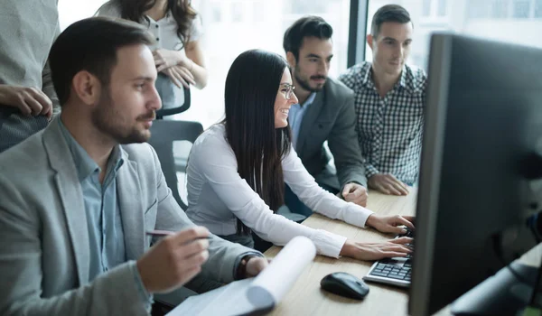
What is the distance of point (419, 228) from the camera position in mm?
642

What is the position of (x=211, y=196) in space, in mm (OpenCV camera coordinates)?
(-195, 127, 1604)

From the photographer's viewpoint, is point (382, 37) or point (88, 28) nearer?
point (88, 28)

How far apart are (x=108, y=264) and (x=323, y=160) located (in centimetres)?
146

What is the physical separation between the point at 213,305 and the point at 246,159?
2.21 ft

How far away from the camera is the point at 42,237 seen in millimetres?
879

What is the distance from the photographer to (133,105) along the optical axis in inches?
39.9

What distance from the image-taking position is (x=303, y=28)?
2256 mm

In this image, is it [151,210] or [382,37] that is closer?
[151,210]

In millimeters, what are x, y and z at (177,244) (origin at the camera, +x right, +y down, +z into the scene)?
(-156, 144, 812)

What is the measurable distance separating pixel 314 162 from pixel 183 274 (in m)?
1.56

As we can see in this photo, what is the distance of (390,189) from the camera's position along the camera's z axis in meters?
1.91

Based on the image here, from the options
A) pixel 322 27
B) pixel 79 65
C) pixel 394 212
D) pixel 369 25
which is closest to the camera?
pixel 79 65

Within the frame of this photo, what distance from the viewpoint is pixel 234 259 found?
3.61 ft

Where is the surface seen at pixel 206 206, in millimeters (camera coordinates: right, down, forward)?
(-216, 161, 1620)

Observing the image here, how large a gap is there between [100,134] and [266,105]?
634 millimetres

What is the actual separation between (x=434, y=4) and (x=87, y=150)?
6.27 ft

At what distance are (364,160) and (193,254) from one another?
1604 millimetres

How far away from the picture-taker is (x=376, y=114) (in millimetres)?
2326

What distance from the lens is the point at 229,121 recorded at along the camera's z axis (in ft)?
5.10

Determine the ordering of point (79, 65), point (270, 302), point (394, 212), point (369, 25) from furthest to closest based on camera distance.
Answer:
point (369, 25) → point (394, 212) → point (79, 65) → point (270, 302)

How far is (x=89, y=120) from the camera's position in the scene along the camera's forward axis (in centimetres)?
100
